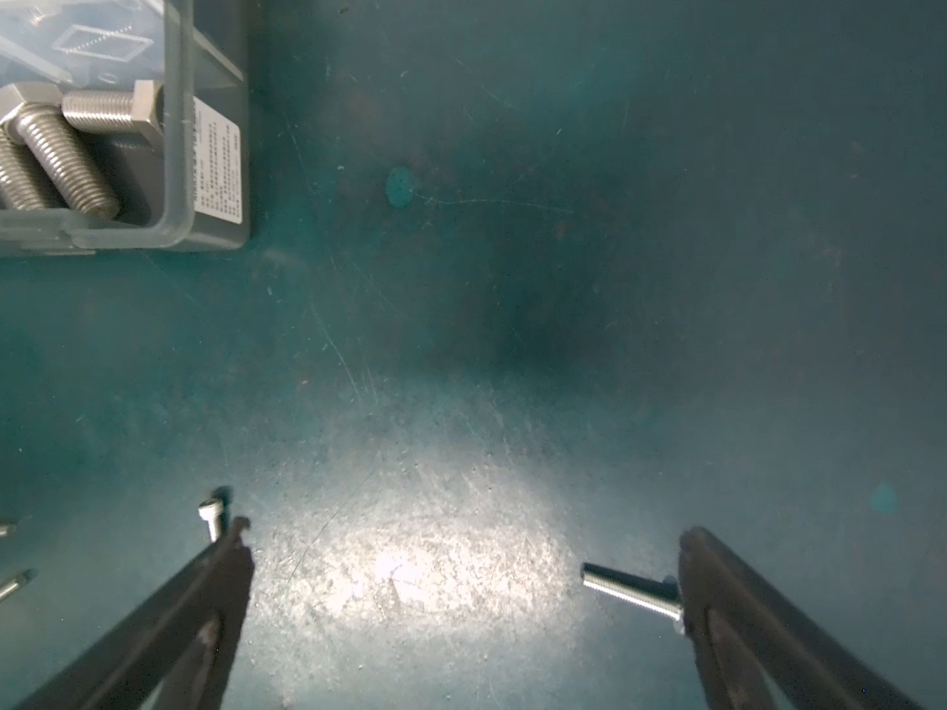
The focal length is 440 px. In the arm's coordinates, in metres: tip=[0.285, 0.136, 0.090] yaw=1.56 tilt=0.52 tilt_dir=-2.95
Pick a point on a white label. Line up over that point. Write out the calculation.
White label: pixel (219, 164)
Going straight down, the gripper lands at: (480, 450)
Gap right in the picture ≈ -0.090 m
Gap up in the picture ≈ 0.101 m
Picture right, in the arm's axes = (cos(yaw), sin(yaw)) = (cos(1.56), sin(1.56)) = (0.011, 1.000)
Picture up, in the arm's axes = (-sin(yaw), cos(yaw)) = (-1.000, 0.011)
Move = gap right * picture right + gap up * picture up = -0.090 * (0.011, 1.000) + 0.101 * (-1.000, 0.011) = (-0.102, -0.089) m
Target = tip + move = (0.285, 0.136) + (-0.102, -0.089) = (0.183, 0.047) m
Length of the move = sqrt((-0.102)^2 + (-0.089)^2) = 0.135 m
Lined up before the move (within 0.02 m)? 0.135 >= 0.02, so no
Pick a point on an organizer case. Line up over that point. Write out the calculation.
Organizer case: pixel (217, 212)
Going straight down, the gripper lands at: (480, 450)
Gap right in the picture ≈ -0.090 m
Gap up in the picture ≈ 0.085 m
Picture right, in the arm's axes = (cos(yaw), sin(yaw)) = (cos(1.56), sin(1.56)) = (0.011, 1.000)
Picture up, in the arm's axes = (-sin(yaw), cos(yaw)) = (-1.000, 0.011)
Move = gap right * picture right + gap up * picture up = -0.090 * (0.011, 1.000) + 0.085 * (-1.000, 0.011) = (-0.086, -0.089) m
Target = tip + move = (0.285, 0.136) + (-0.086, -0.089) = (0.199, 0.047) m
Length of the move = sqrt((-0.086)^2 + (-0.089)^2) = 0.124 m
Lined up before the move (within 0.02 m)? 0.124 >= 0.02, so no
